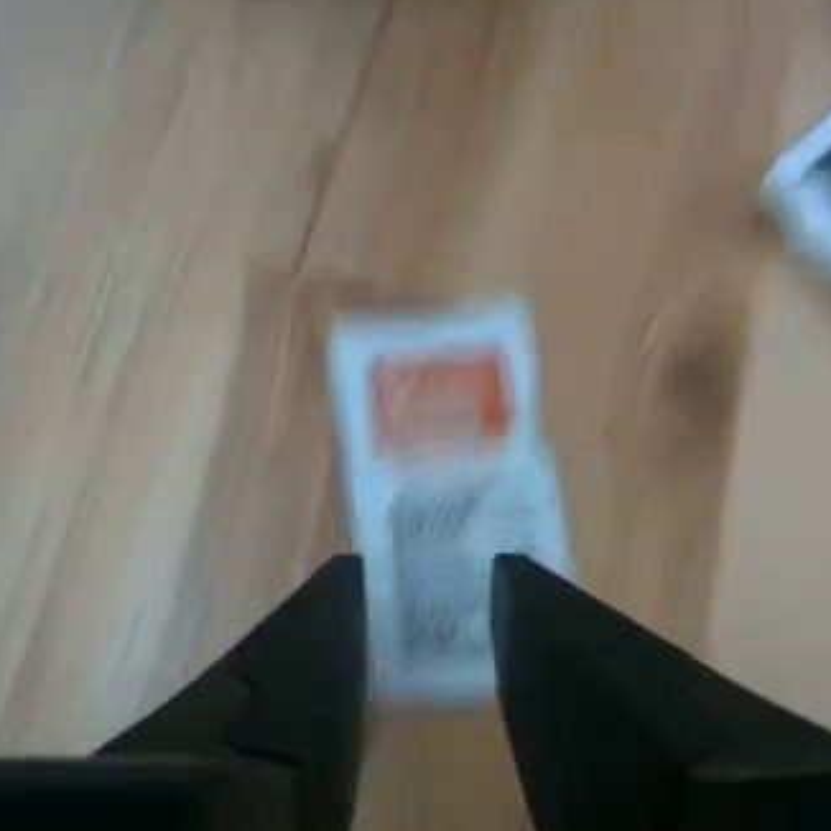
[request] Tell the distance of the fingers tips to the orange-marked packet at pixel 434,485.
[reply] About 0.9 inches straight-line.
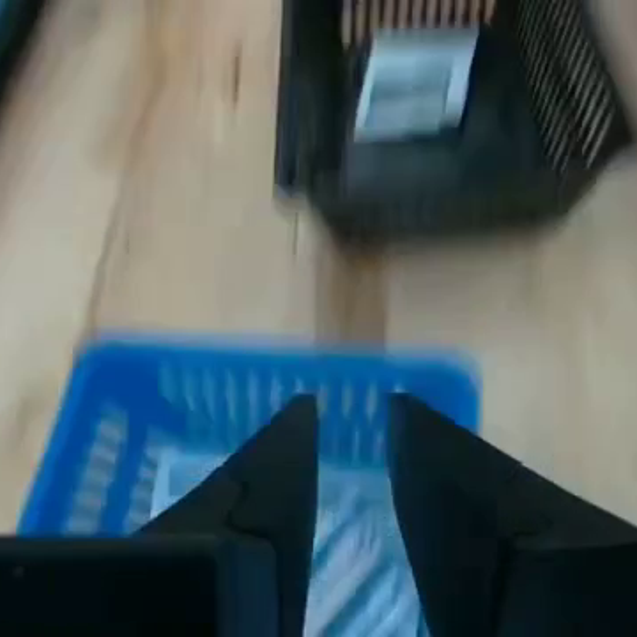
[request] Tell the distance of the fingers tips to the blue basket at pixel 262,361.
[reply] About 2.1 inches straight-line.
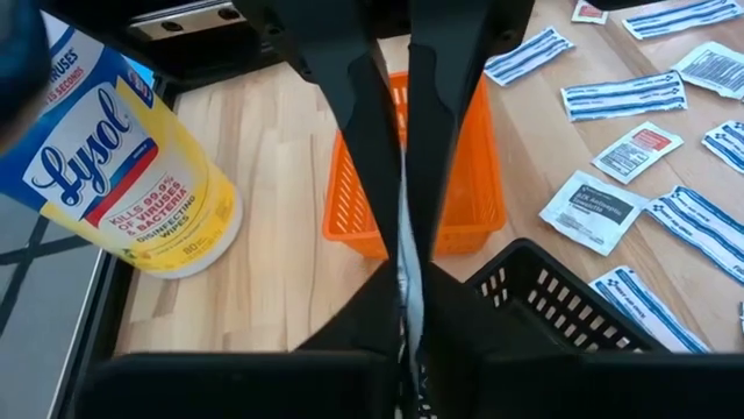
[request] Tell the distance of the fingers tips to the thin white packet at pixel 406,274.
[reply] About 0.8 inches straight-line.
